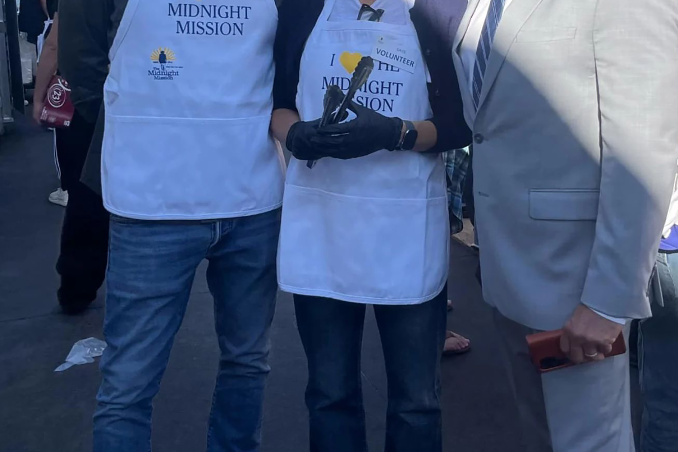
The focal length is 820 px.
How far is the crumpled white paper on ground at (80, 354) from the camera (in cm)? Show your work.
Endpoints: (54, 369), (102, 355)
True size ≈ 22.8 cm
Apparent size = √((102 - 54)² + (369 - 355)²) = 50 px
Depth = focal length · true size / apparent size = 820 · 22.8 / 50 = 373.9 cm
